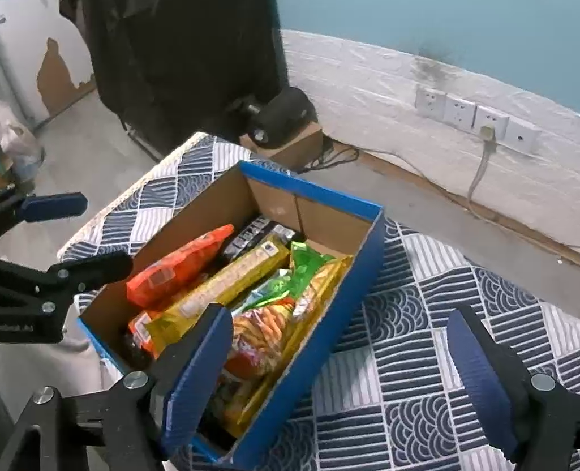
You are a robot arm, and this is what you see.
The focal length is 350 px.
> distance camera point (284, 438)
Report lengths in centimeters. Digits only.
32.7
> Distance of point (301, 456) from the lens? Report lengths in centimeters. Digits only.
30.4
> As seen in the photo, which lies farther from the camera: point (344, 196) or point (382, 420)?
point (344, 196)
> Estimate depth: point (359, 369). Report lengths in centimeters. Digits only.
35.9
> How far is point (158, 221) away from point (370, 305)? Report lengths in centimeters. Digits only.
39.3
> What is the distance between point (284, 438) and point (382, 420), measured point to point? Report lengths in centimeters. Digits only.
10.4
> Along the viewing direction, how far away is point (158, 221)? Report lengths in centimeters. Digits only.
59.3
